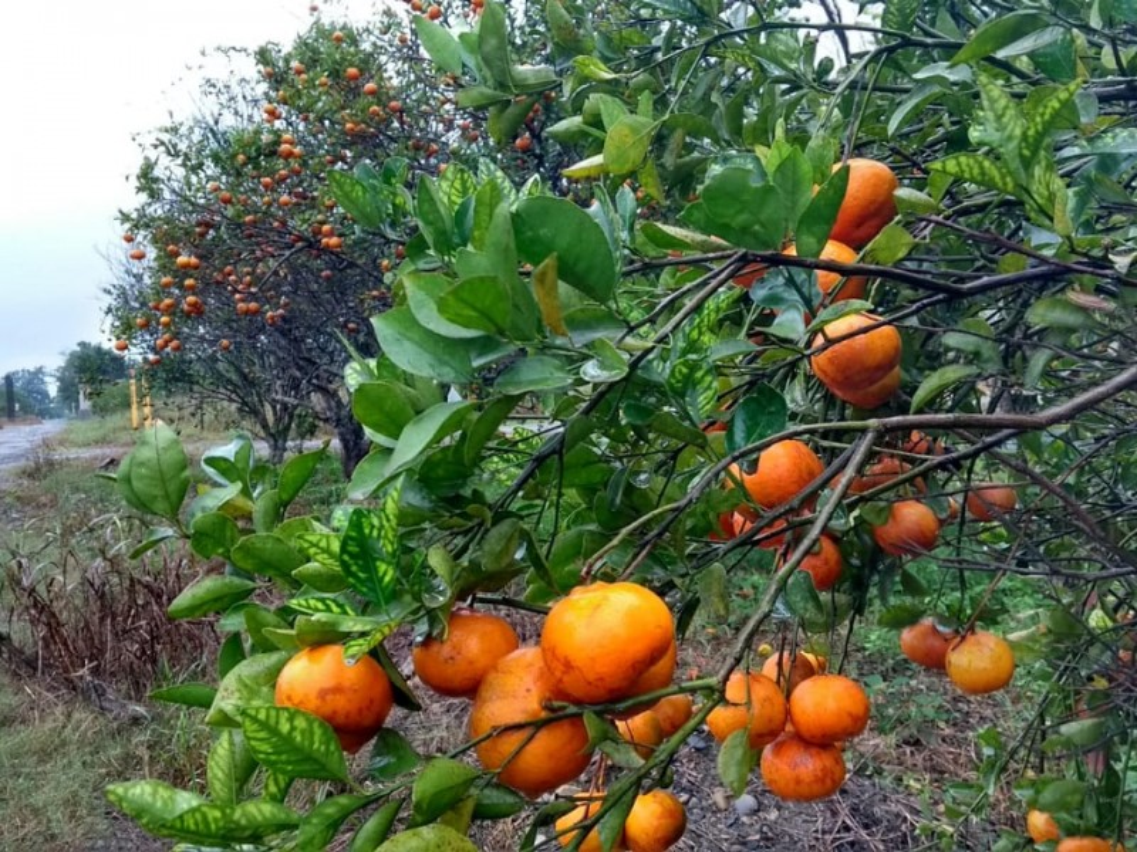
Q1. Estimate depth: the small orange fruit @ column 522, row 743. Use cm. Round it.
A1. Roughly 68 cm

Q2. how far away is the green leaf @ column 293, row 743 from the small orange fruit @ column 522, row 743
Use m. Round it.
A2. Roughly 0.12 m

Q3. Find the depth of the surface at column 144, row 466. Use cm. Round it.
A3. Roughly 83 cm

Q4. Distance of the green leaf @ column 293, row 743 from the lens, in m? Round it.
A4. Roughly 0.62 m

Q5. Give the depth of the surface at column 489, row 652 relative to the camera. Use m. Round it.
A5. Roughly 0.72 m

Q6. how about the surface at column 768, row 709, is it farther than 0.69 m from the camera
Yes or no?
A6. Yes

